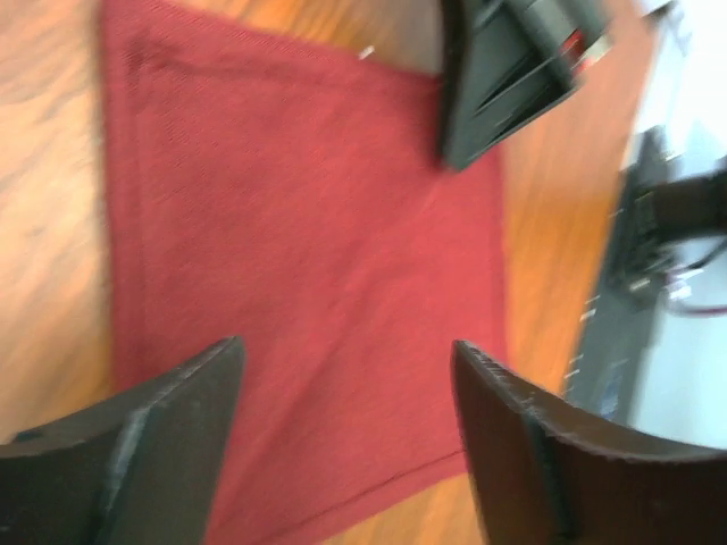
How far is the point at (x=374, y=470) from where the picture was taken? Approximately 24.5cm.
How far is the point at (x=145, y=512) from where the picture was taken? Approximately 8.4cm.
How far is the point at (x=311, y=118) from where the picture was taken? Approximately 23.3cm.
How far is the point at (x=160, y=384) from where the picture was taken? Approximately 10.0cm.
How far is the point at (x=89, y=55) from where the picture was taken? Approximately 17.6cm.
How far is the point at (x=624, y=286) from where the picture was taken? Approximately 41.4cm.
